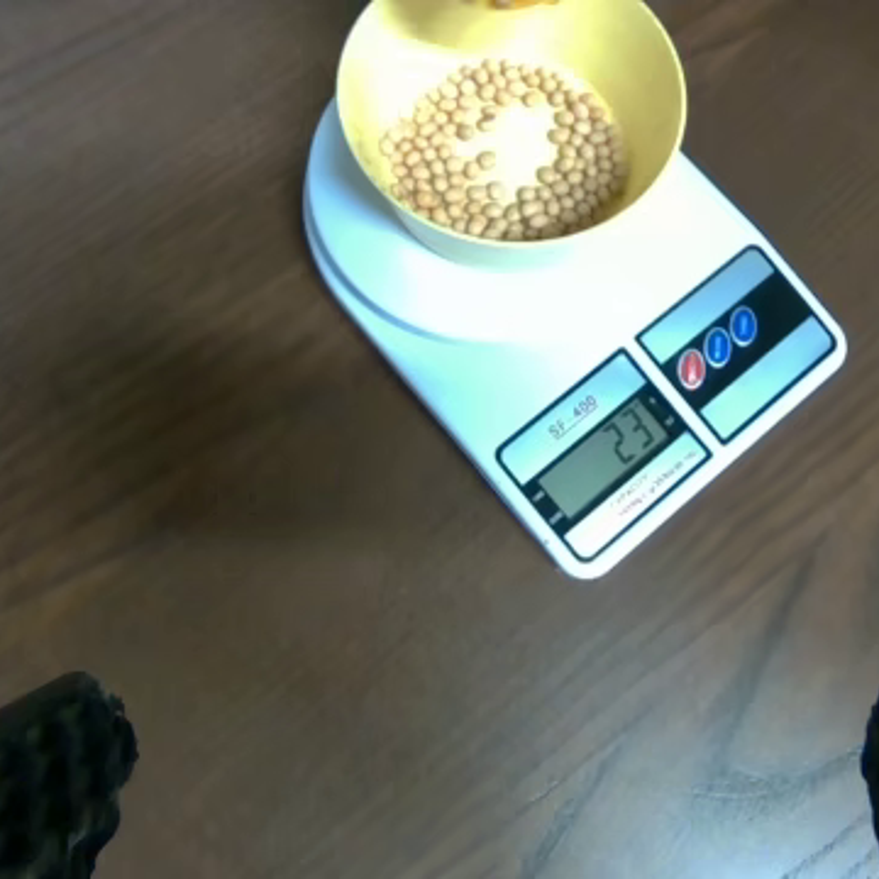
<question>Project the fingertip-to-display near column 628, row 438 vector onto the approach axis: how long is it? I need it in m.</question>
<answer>0.205</answer>
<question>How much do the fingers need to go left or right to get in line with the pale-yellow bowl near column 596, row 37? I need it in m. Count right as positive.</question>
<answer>0.036</answer>
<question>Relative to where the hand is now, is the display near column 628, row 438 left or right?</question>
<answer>right</answer>
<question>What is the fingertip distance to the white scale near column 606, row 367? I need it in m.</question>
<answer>0.227</answer>
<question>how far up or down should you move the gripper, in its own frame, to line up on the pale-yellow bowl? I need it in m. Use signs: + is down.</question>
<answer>-0.077</answer>
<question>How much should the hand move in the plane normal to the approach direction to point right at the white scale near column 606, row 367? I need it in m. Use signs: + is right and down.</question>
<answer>(0.041, 0.039)</answer>
